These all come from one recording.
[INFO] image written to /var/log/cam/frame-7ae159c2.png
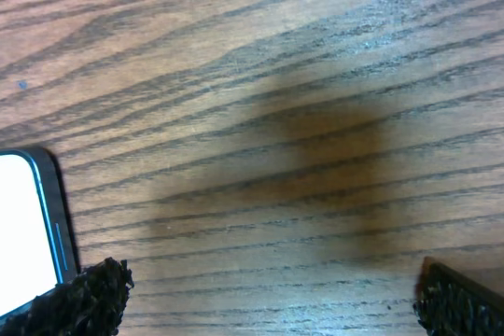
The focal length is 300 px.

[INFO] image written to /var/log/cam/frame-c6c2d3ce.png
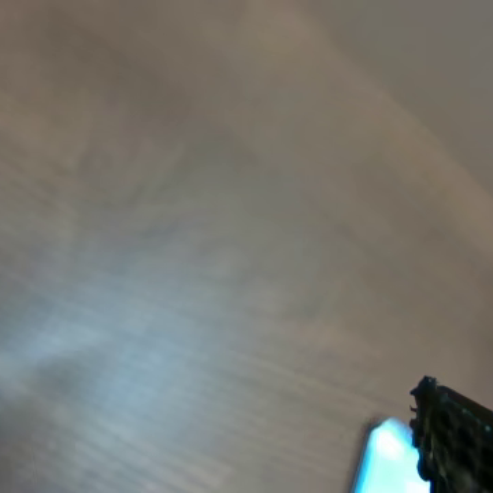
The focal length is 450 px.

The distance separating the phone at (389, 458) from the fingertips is 0.27 metres.
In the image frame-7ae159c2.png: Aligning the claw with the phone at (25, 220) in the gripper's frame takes 0.09 metres to the left and 0.01 metres up.
